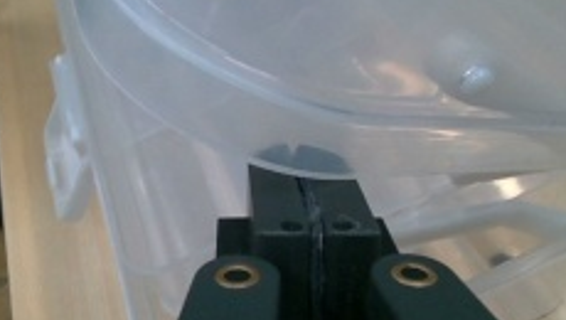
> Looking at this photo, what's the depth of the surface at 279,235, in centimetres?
Roughly 8.0 centimetres from the viewpoint.
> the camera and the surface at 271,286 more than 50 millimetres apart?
yes
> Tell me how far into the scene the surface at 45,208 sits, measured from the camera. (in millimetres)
Maybe 329 millimetres.
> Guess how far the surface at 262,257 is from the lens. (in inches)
About 3.2 inches from the camera.
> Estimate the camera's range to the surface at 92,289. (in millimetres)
Roughly 292 millimetres from the viewpoint.
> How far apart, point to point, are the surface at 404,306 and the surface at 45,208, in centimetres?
My estimate is 31.1 centimetres.
